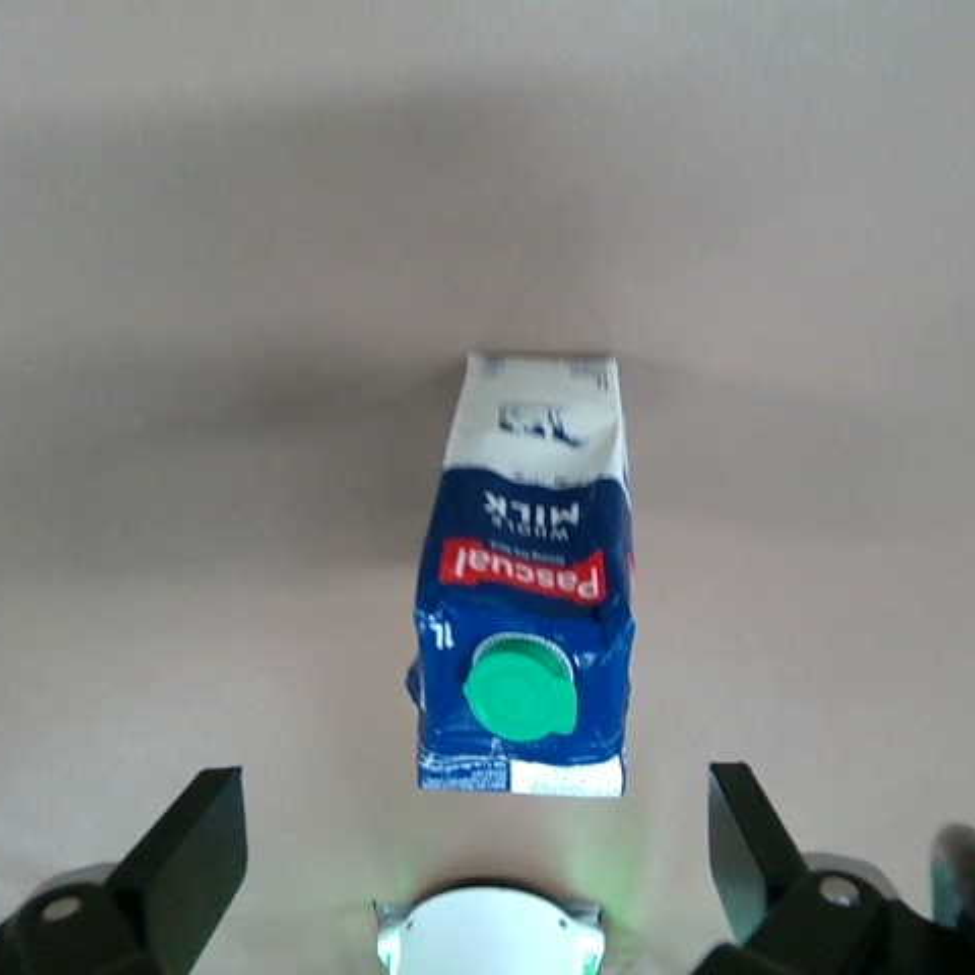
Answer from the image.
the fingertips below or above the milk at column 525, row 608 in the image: Below.
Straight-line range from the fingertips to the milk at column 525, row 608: 9.0 cm.
